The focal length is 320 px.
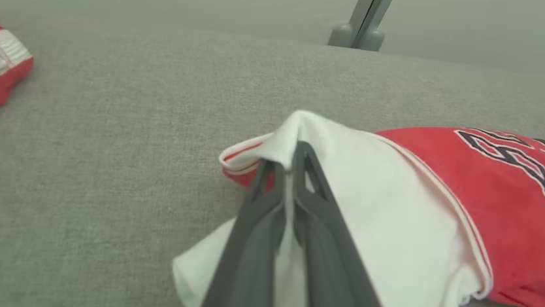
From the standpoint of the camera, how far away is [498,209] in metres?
0.176

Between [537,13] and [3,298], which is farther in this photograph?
[537,13]

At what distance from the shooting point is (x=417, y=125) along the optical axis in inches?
10.06

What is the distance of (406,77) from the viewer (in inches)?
12.22

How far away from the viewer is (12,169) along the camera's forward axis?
17.7cm

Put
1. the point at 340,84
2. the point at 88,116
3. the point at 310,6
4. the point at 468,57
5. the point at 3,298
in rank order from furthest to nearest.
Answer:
the point at 468,57 → the point at 310,6 → the point at 340,84 → the point at 88,116 → the point at 3,298

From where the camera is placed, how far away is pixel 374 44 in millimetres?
634

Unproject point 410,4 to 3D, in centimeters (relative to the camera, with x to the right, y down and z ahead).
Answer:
(26.4, -28.7, 57.5)

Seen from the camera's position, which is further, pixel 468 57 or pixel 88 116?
pixel 468 57

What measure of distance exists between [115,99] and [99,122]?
0.023 meters

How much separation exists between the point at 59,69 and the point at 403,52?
634 mm

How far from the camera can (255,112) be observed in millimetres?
235

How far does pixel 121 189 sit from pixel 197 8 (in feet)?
1.535

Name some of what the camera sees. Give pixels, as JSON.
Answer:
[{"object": "white fabric", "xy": [376, 198]}]

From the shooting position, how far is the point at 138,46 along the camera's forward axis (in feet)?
0.877

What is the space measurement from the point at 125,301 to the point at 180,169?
7.3cm

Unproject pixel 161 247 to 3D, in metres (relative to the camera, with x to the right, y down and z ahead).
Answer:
(-0.054, 0.046, 0.164)

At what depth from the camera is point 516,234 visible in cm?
17.1
